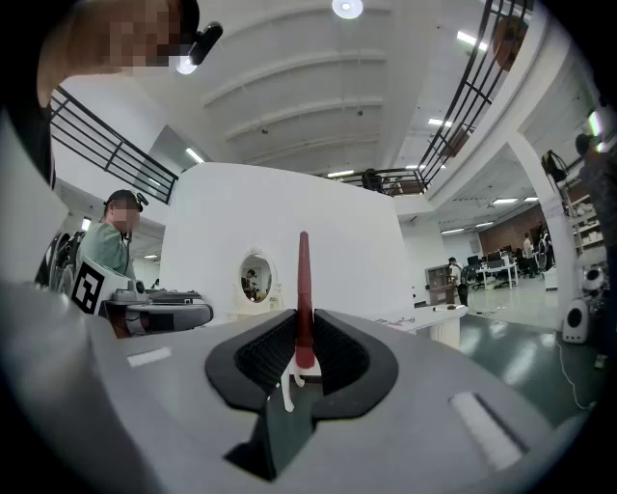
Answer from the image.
the spot at pixel (352, 151) observed depth (m) = 5.3
the spot at pixel (181, 255) depth (from camera) (m) = 2.0
nearer item, the spot at pixel (254, 220) vs the spot at pixel (423, 254) = spot at pixel (254, 220)
lens-to-spot at pixel (329, 274) distance (m) = 1.5
the spot at pixel (329, 274) ↔ the spot at pixel (423, 254) distance (m) = 4.0
sensor-to-spot at pixel (432, 244) distance (m) = 3.7
